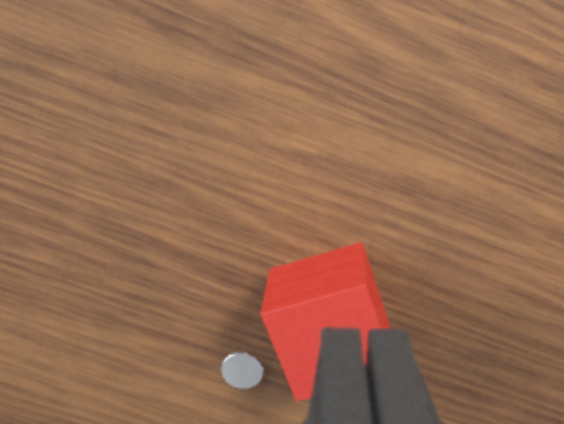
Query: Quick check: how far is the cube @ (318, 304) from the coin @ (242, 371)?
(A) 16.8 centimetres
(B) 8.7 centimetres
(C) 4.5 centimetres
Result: B
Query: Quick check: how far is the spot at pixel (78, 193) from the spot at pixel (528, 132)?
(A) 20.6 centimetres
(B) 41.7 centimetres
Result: A
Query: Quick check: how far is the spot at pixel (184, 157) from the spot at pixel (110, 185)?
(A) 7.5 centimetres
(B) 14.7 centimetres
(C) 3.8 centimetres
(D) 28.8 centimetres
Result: C
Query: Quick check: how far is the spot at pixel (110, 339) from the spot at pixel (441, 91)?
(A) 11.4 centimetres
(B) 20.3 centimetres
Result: B
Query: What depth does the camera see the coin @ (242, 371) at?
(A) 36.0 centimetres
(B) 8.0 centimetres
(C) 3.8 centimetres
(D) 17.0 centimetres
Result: A
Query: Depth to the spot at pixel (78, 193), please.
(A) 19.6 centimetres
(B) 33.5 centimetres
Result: B
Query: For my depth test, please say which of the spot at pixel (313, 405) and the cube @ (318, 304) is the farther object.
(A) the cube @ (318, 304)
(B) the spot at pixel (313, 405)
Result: A
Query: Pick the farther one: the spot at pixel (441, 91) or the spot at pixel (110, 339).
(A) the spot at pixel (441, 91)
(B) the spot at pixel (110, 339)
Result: B
